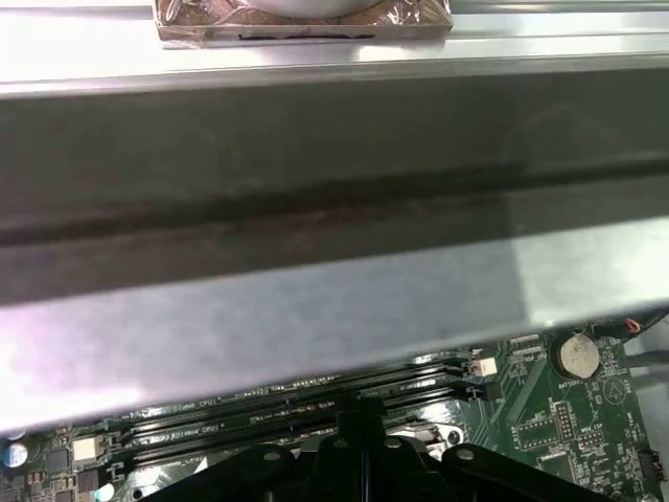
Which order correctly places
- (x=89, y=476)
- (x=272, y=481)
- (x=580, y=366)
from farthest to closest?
(x=580, y=366) → (x=89, y=476) → (x=272, y=481)

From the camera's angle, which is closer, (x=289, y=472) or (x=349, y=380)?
(x=289, y=472)

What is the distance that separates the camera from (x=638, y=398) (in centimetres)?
21.3

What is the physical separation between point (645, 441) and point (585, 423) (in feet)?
0.107

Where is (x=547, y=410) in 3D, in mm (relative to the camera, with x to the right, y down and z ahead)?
(98, 71, 188)

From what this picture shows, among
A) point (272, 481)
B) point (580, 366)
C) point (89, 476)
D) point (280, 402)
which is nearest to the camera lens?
point (272, 481)

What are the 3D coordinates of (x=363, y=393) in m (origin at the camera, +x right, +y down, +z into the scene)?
(0.012, 0.056, 0.169)

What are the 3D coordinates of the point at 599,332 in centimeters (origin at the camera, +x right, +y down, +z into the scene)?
(12.8, 3.7, 19.8)

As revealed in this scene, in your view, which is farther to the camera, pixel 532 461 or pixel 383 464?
pixel 532 461

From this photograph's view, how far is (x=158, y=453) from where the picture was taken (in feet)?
0.511

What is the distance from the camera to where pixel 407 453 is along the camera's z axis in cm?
10.4

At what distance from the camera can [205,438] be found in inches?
6.30

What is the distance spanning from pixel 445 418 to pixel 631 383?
9.8 cm

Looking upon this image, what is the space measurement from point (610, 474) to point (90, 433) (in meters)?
0.220

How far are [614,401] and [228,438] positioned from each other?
0.178 metres

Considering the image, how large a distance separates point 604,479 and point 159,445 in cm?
19.5

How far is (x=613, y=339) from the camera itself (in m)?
0.200

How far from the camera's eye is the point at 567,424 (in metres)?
0.188

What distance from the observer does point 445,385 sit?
0.179m

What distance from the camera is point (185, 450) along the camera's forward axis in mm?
158

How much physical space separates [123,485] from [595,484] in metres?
0.201

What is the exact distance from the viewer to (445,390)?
17.9cm

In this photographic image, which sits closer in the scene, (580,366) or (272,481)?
(272,481)
